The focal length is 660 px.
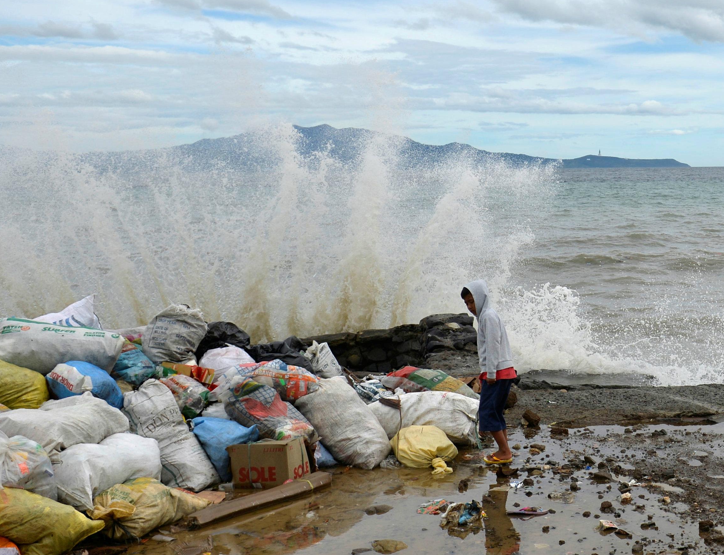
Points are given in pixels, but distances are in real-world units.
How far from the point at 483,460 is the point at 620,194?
143 ft

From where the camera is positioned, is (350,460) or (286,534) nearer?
(286,534)

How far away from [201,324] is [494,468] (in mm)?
2854

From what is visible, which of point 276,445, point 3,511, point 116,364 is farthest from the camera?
point 116,364

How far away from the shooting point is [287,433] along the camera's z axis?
4584 millimetres

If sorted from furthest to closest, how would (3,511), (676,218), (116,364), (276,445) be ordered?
(676,218) > (116,364) > (276,445) > (3,511)

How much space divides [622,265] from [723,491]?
44.9 feet

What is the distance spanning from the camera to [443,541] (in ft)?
11.4

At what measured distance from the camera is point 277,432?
4.60 meters

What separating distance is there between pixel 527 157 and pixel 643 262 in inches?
391

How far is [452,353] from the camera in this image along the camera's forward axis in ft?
26.4

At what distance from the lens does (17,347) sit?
4.73m

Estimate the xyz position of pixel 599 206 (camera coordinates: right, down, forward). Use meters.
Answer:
(12.78, -3.81, 35.61)

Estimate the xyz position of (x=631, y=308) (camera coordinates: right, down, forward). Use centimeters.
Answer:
(480, 56, 1174)

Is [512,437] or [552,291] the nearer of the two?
[512,437]

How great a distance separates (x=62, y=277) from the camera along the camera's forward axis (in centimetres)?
1134

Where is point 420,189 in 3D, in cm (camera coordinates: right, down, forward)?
(362, -545, 4070)

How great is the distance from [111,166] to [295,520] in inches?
371

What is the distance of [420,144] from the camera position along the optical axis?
1569cm

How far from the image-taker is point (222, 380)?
17.3 feet

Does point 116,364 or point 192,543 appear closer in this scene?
point 192,543

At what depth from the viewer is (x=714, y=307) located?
1175cm

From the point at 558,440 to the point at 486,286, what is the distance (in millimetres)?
1469
